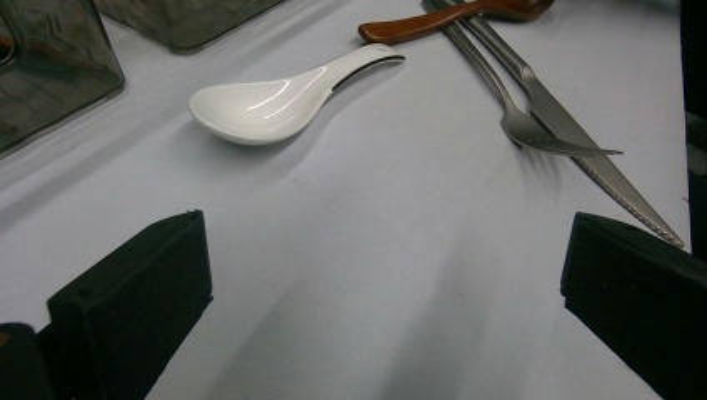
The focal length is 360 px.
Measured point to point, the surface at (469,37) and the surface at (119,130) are 22cm apart.
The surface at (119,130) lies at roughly 16cm from the camera.
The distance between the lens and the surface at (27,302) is 11cm.
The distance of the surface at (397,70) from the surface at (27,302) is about 20cm.
